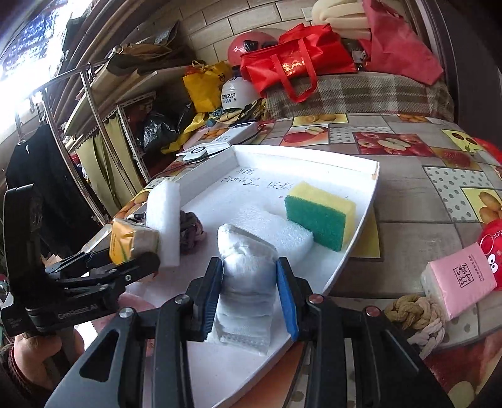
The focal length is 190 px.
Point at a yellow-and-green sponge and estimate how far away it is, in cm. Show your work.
Pixel: (320, 213)
Edges: (312, 233), (328, 192)
Apparent size = sqrt((328 - 312)**2 + (233 - 192)**2) = 44 px
Real size ~ 3.8 cm
Depth = focal length * real size / apparent size = 190 * 3.8 / 44 = 16.4 cm
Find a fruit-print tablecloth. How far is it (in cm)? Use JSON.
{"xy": [408, 195], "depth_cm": 17.8}
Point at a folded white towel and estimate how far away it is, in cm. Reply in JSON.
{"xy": [248, 276], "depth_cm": 10.6}
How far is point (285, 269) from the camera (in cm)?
10.4
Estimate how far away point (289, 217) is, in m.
0.177
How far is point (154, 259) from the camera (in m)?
0.151
